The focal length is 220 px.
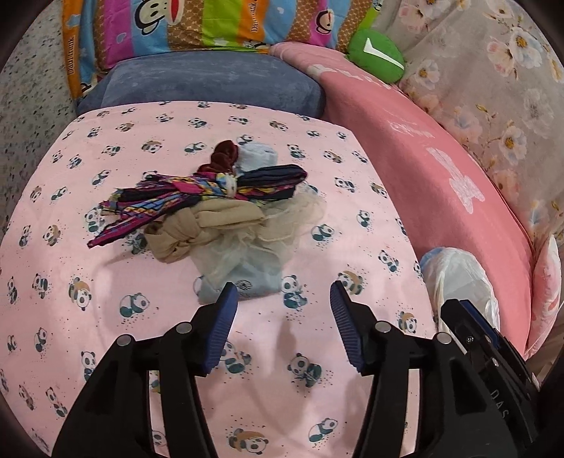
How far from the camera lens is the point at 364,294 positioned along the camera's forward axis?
0.775ft

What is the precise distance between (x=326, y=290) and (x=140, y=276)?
7.75 inches

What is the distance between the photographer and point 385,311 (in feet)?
0.760

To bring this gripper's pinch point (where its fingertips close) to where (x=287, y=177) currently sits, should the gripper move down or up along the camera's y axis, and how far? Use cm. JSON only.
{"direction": "up", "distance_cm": 8.2}

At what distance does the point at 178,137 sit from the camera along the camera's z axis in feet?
0.961

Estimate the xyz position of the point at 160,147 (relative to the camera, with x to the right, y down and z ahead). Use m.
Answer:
(-0.185, -0.123, 0.274)

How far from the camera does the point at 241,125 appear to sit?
0.345 m

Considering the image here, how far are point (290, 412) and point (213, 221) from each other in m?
0.191

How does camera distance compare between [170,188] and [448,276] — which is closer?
[170,188]

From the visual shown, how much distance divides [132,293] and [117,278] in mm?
25

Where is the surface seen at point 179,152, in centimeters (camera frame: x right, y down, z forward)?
(-15.0, -11.1, 27.7)

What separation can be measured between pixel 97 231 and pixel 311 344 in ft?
0.875

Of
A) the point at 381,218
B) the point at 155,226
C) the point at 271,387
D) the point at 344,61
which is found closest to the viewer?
the point at 271,387

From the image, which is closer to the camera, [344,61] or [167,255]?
[167,255]

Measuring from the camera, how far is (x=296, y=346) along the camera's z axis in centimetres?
18.7

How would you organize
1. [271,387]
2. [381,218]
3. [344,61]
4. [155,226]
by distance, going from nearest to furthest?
[271,387]
[155,226]
[381,218]
[344,61]

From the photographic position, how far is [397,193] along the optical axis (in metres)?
0.507

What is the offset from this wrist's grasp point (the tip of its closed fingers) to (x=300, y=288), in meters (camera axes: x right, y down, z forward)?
(0.019, 0.028, 0.091)

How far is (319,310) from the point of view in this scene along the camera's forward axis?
0.697 ft

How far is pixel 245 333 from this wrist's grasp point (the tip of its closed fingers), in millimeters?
87

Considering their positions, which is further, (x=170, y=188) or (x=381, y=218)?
(x=381, y=218)

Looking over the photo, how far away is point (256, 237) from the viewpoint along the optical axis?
196 mm

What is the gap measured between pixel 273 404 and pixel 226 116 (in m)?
0.431

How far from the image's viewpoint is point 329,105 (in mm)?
652

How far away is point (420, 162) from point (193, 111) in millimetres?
515

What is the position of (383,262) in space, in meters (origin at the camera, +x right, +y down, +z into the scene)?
(0.136, 0.046, 0.270)

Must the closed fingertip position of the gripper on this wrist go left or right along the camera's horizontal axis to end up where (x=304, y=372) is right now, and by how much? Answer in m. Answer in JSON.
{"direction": "right", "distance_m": 0.021}
